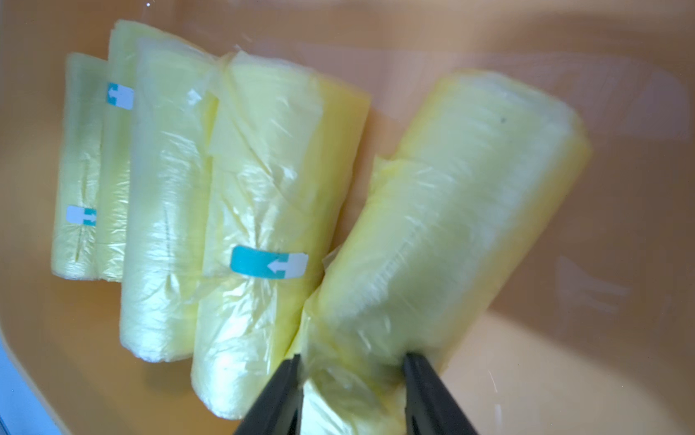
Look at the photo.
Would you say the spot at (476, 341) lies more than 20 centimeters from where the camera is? No.
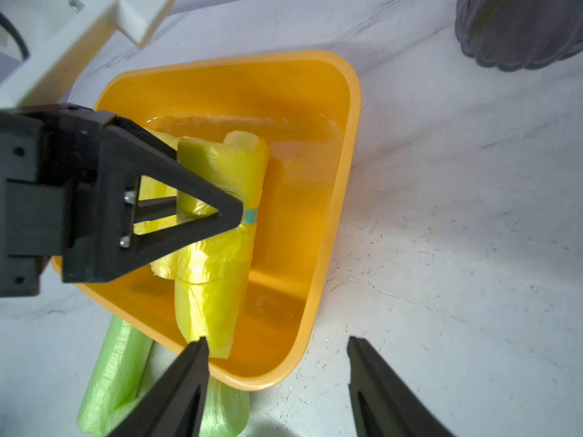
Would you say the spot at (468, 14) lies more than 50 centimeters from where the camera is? No.
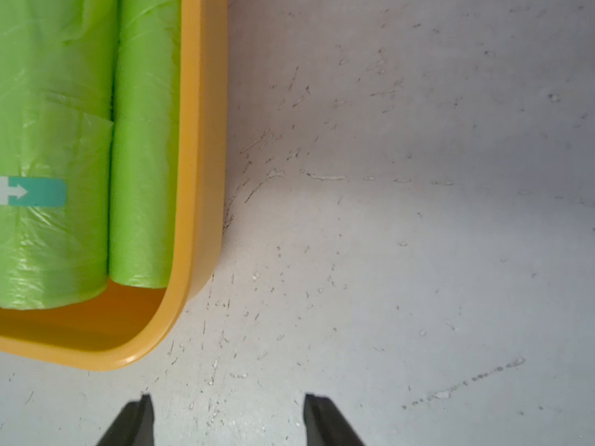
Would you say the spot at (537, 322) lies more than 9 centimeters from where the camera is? Yes.
